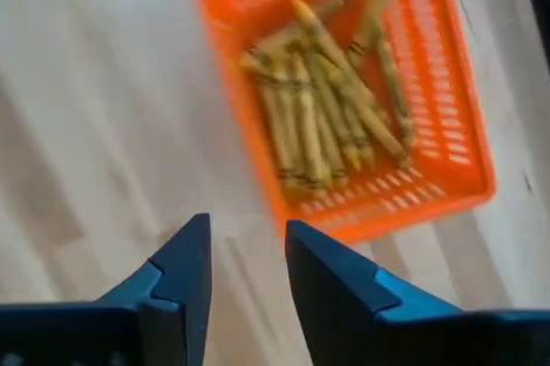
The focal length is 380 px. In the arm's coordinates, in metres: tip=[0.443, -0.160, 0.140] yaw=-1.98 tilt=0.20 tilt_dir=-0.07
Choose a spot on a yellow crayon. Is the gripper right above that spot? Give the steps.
Yellow crayon: at (317, 32)
Where the gripper would land: (251, 161)
Offset right in the picture ≈ 0.034 m
Offset up in the picture ≈ 0.076 m
Picture right, in the arm's axes = (cos(yaw), sin(yaw)) = (cos(-1.98), sin(-1.98)) = (-0.398, -0.917)
Picture up, in the arm's axes = (-sin(yaw), cos(yaw)) = (0.917, -0.398)
Move = offset right × picture right + offset up × picture up = 0.034 × (-0.398, -0.917) + 0.076 × (0.917, -0.398) = (0.056, -0.061) m
Target = tip + move = (0.443, -0.160) + (0.056, -0.061) = (0.499, -0.221) m
Distance to move = √(0.056² + (-0.061)²) = 0.083 m
Lined up (within 0.02 m)? 0.083 ≥ 0.02, so no
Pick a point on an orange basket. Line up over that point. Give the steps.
Orange basket: at (391, 198)
Where the gripper would land: (251, 161)
Offset right in the picture ≈ 0.078 m
Offset up in the picture ≈ -0.015 m
Picture right, in the arm's axes = (cos(yaw), sin(yaw)) = (cos(-1.98), sin(-1.98)) = (-0.398, -0.917)
Picture up, in the arm's axes = (-sin(yaw), cos(yaw)) = (0.917, -0.398)
Move = offset right × picture right + offset up × picture up = 0.078 × (-0.398, -0.917) + (-0.015) × (0.917, -0.398) = (-0.045, -0.066) m
Target = tip + move = (0.443, -0.160) + (-0.045, -0.066) = (0.398, -0.226) m
Distance to move = √((-0.045)² + (-0.066)²) = 0.080 m
Lined up to begin with (within 0.02 m)? 0.080 ≥ 0.02, so no
